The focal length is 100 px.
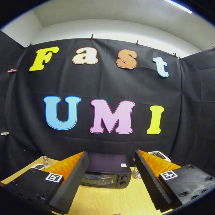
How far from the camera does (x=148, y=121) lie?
0.88 meters

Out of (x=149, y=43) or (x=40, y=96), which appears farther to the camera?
(x=149, y=43)

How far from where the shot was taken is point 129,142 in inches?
33.38

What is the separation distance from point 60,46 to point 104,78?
27.01 inches

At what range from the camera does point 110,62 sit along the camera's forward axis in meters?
0.89

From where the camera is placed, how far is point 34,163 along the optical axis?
1.875 ft

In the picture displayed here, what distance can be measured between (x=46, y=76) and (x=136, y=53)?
0.97 metres

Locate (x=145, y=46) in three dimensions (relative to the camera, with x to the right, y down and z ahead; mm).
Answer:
(448, -850, 956)

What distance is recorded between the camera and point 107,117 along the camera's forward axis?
836 mm

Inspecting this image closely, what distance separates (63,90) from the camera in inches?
32.32

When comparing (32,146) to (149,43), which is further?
(149,43)

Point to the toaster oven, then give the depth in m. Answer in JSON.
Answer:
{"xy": [107, 173], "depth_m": 0.391}

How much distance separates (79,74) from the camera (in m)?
0.85

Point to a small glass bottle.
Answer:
(46,161)

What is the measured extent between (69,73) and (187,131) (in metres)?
1.39

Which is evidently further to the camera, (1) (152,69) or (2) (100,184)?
(1) (152,69)

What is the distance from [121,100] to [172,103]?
583mm

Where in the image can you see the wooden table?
[102,202]

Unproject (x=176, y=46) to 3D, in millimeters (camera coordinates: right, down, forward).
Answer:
(1101, -1179, 1067)

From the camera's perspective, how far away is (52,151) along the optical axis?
0.76 m
